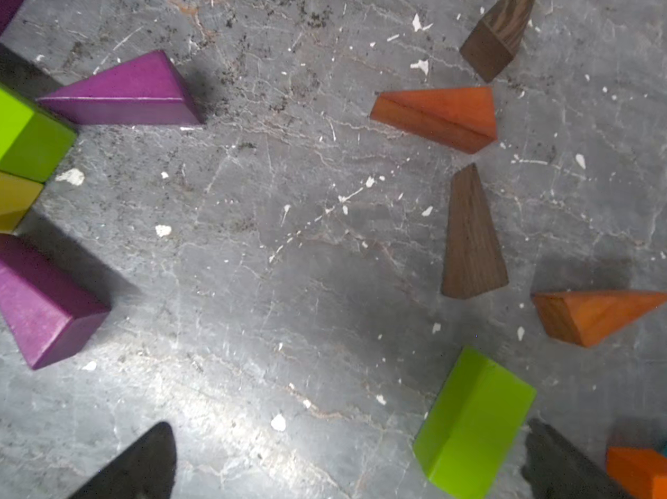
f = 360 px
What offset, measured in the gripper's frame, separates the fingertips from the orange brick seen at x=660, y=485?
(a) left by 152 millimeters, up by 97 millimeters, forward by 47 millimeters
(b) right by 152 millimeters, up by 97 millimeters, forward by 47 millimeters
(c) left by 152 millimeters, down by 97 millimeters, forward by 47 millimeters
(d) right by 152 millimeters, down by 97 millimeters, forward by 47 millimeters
d
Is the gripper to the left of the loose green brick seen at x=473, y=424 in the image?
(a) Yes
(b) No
a
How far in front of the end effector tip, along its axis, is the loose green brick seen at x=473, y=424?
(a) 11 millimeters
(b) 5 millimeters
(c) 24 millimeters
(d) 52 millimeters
d
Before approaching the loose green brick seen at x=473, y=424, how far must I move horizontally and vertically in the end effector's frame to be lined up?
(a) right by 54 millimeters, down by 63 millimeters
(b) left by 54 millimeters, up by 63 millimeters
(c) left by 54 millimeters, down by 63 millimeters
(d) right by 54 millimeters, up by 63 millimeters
a
